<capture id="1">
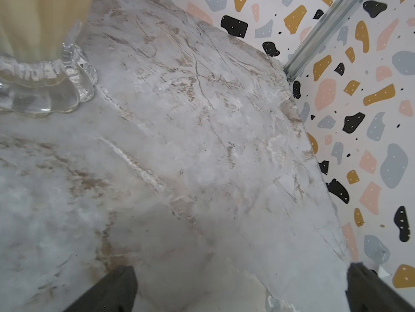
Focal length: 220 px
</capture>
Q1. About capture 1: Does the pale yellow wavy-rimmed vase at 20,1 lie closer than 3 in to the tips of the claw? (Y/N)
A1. N.

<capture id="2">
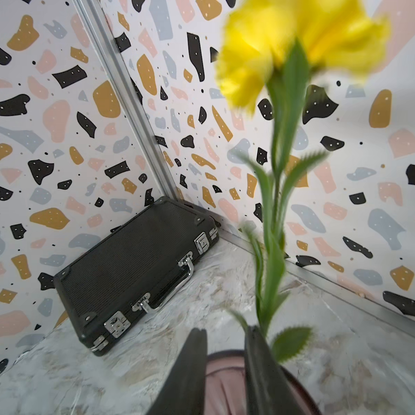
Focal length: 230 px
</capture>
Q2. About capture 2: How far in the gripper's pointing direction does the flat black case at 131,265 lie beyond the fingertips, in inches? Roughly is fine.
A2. 11 in.

